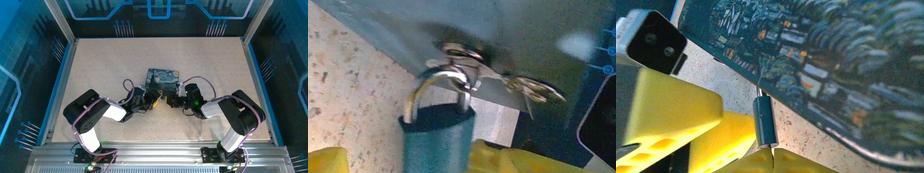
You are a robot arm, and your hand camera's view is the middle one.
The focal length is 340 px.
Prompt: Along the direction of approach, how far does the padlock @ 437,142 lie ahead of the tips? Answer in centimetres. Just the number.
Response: 0.9

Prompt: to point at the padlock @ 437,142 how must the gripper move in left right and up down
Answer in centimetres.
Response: right: 0.4, up: 0.0

